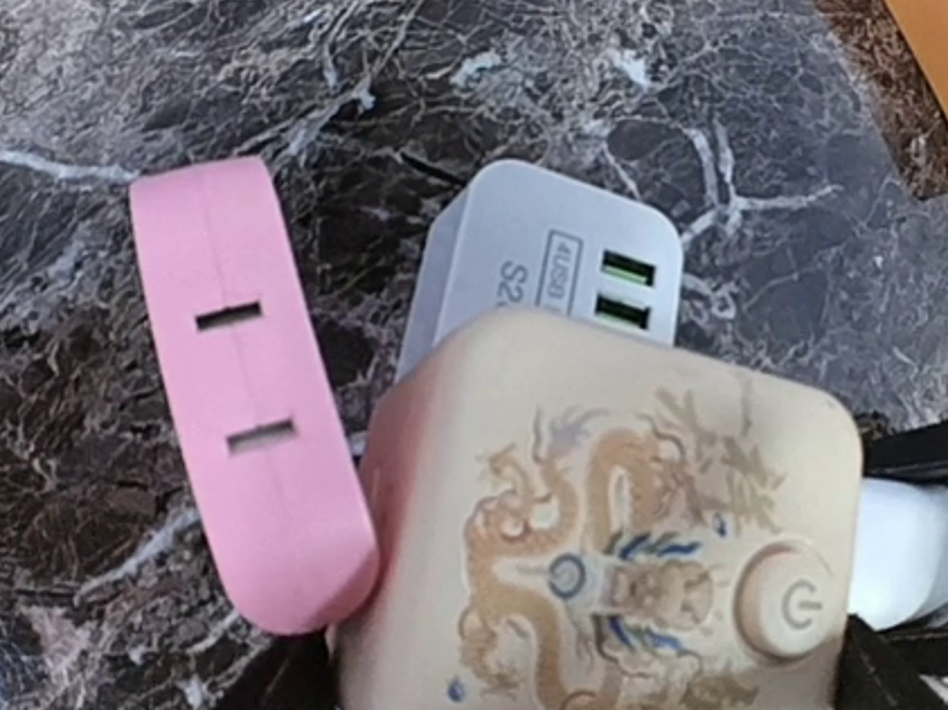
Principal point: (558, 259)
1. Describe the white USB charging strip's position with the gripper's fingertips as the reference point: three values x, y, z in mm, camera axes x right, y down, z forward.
(-7, -57, 58)
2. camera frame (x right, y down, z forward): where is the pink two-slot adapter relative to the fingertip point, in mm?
(-32, -41, -21)
